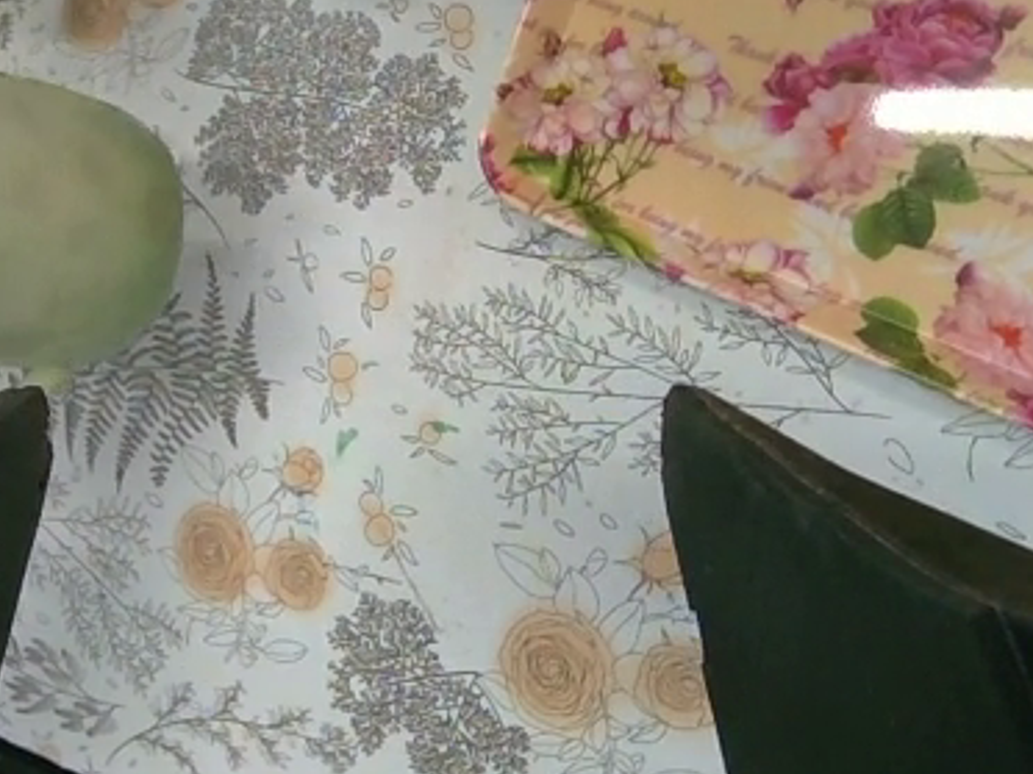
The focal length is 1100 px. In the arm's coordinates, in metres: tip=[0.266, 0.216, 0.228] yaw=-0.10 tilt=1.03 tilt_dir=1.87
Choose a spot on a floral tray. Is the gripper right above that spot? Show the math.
Floral tray: pixel (881, 59)
Spot straight below the gripper: (744, 364)
Error right in the image ≈ 0.041 m
Error up in the image ≈ 0.086 m
Image right, in the arm's axes = (cos(yaw), sin(yaw)) = (cos(-0.10), sin(-0.10)) = (0.995, -0.100)
Image up, in the arm's axes = (-sin(yaw), cos(yaw)) = (0.100, 0.995)
Move = error right · image right + error up · image up = 0.041 · (0.995, -0.100) + 0.086 · (0.100, 0.995) = (0.049, 0.081) m
Target = tip + move = (0.266, 0.216) + (0.049, 0.081) = (0.315, 0.297) m
Length of the move = √(0.049² + 0.081²) = 0.095 m
Lined up (within 0.02 m)? 0.095 ≥ 0.02, so no
